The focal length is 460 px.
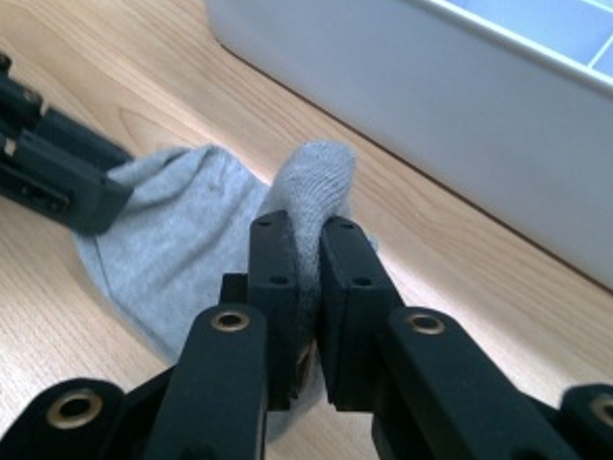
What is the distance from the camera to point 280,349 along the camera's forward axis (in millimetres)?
76

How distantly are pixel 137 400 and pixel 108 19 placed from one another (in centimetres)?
25.5

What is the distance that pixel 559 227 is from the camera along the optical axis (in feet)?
0.59

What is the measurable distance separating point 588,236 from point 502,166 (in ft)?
0.13

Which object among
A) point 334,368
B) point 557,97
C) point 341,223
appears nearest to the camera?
point 334,368

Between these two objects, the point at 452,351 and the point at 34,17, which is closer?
the point at 452,351

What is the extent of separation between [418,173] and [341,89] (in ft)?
0.17

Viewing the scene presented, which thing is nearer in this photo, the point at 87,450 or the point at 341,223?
the point at 87,450

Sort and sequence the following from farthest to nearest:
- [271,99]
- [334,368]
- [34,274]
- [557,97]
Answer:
1. [271,99]
2. [34,274]
3. [557,97]
4. [334,368]

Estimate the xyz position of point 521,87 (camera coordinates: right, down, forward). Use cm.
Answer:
(6.7, -4.5, 15.0)

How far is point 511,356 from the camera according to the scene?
17.1 centimetres

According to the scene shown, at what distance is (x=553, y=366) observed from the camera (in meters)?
0.17

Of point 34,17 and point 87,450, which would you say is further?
point 34,17

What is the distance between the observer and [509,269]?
190 mm

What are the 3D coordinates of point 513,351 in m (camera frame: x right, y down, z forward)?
(0.075, 0.044, 0.173)

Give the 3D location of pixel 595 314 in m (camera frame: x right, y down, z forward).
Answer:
(0.110, 0.032, 0.184)

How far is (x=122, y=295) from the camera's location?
0.16 meters

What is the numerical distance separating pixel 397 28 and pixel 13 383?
0.18 metres

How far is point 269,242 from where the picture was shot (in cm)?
9.0

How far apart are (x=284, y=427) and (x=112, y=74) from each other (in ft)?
0.62

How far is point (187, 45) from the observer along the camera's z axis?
0.24m

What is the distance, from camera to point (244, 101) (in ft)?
0.74

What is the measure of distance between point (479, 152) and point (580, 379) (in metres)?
0.09
